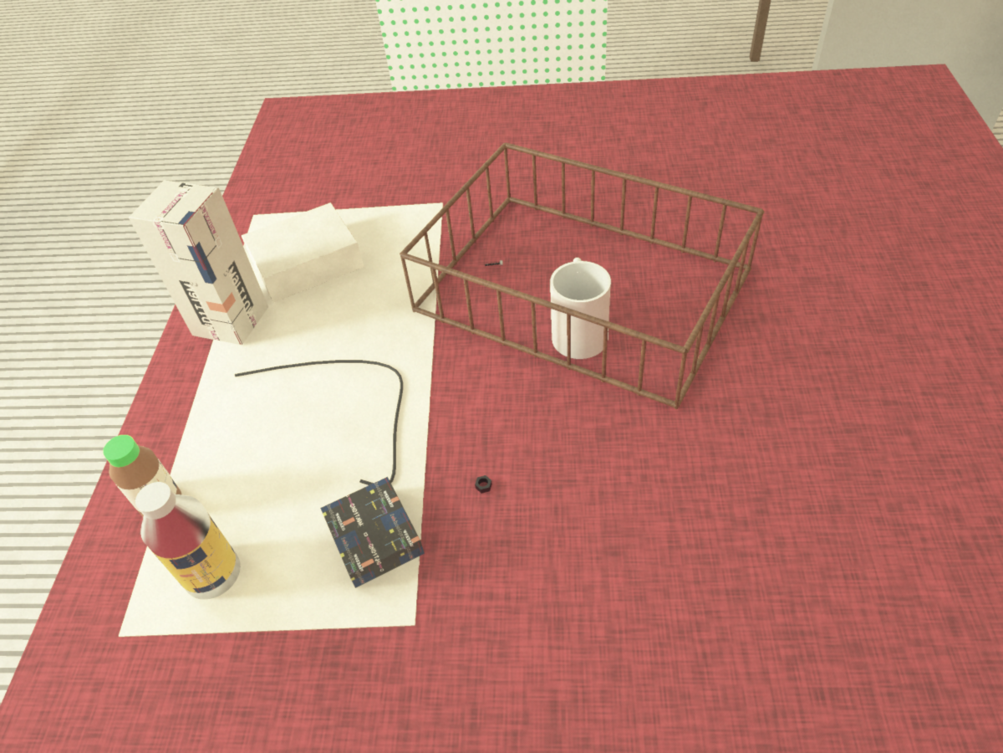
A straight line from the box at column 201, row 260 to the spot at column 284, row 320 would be 156 millimetres long.
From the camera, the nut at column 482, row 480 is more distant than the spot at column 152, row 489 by 151 millimetres.
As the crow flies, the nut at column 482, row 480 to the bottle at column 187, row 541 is 297 millimetres.
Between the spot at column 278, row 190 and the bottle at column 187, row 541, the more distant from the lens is the spot at column 278, row 190.
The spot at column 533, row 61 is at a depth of 1823 millimetres.
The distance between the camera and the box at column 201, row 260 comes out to 883 millimetres.
